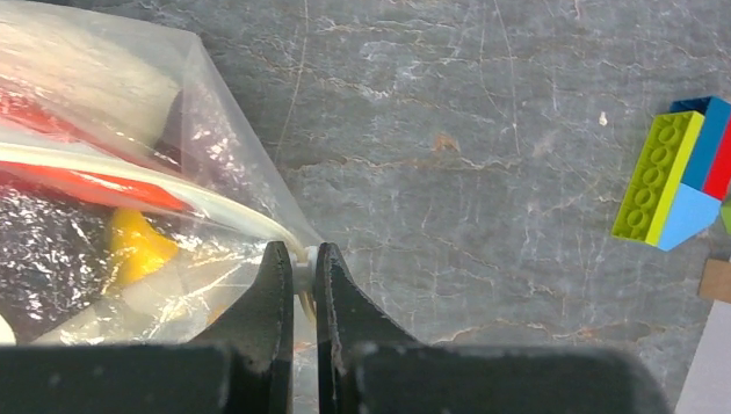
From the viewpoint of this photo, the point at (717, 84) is 0.402 meters away.
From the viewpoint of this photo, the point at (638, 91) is 0.382 meters away.
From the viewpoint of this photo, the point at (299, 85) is 0.311 meters away.
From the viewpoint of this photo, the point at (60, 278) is 0.160 meters away.
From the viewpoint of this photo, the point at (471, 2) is 0.339 meters away.
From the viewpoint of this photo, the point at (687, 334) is 0.414 meters away.
